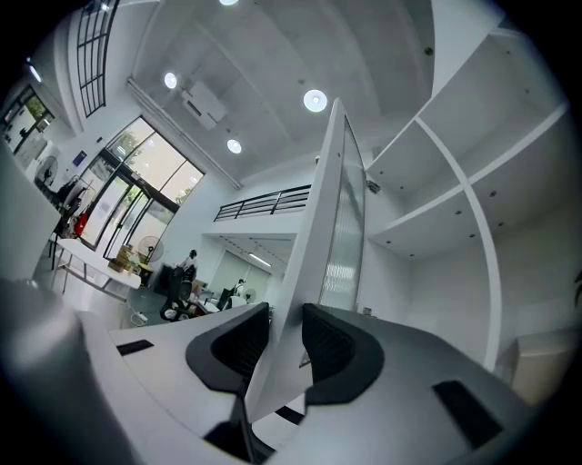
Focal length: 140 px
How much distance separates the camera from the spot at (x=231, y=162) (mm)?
Its depth is about 4983 millimetres.
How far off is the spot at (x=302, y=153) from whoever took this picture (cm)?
I'd say 389 centimetres.
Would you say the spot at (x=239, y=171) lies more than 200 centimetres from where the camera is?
yes
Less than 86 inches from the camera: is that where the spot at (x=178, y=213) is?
no
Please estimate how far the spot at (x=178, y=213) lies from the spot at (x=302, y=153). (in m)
Roughly 4.61 metres in a straight line.
